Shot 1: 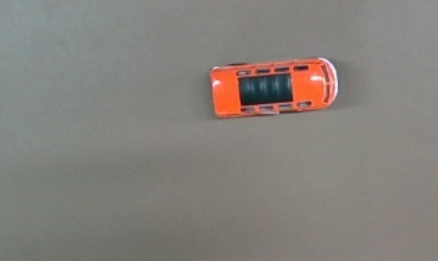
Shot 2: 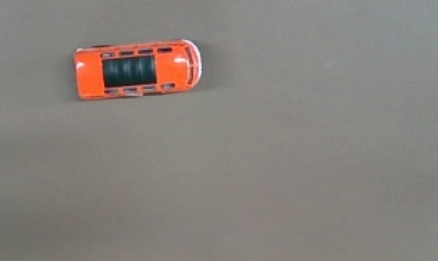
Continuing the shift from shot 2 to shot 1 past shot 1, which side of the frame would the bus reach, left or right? right
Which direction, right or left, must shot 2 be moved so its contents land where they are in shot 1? right
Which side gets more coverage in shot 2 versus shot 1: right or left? right
